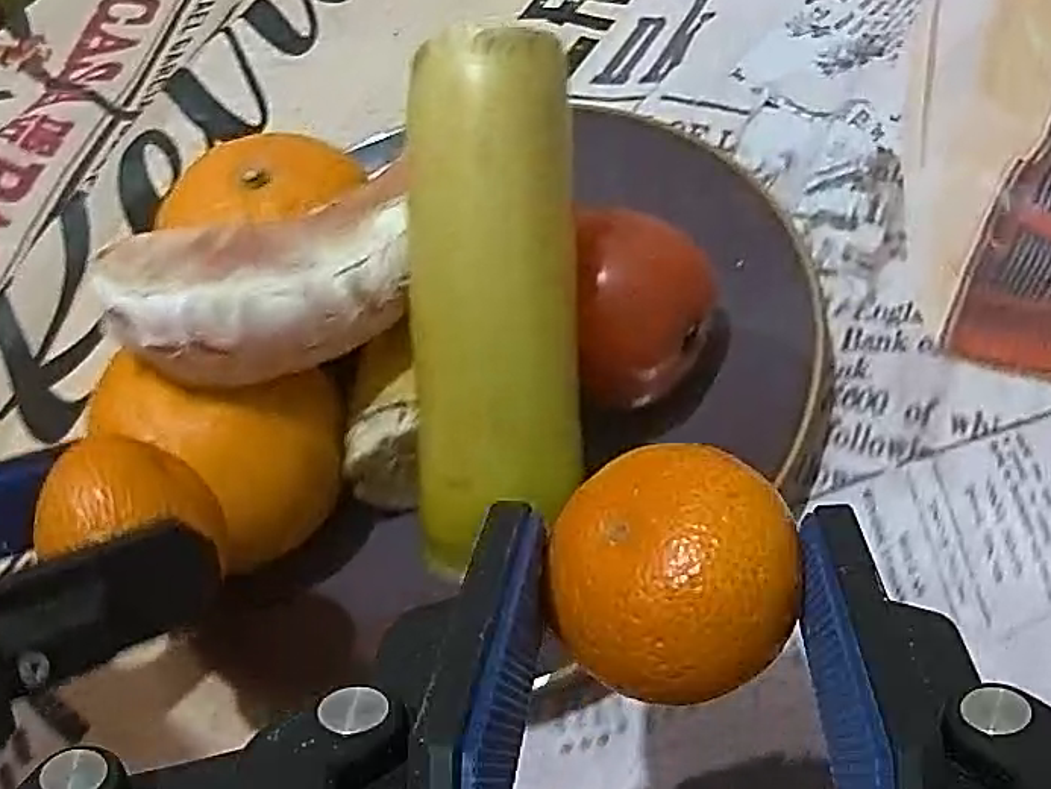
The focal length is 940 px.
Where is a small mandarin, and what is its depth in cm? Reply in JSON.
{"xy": [123, 502], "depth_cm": 14.0}
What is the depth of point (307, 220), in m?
0.202
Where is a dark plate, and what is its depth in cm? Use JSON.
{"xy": [768, 275], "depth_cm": 23.4}
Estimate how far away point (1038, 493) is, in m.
0.194
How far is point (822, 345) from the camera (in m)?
0.215
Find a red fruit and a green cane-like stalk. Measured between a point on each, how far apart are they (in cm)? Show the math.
Red fruit: pixel (639, 290), depth ≈ 20.6 cm
Green cane-like stalk: pixel (487, 275), depth ≈ 17.4 cm
Difference across the image ≈ 2.8 cm
Depth difference = 20.6 - 17.4 = 3.2 cm
Straight-line distance = √(difference across the image² + depth difference²) = √(2.8² + 3.2²) = 4.3 cm
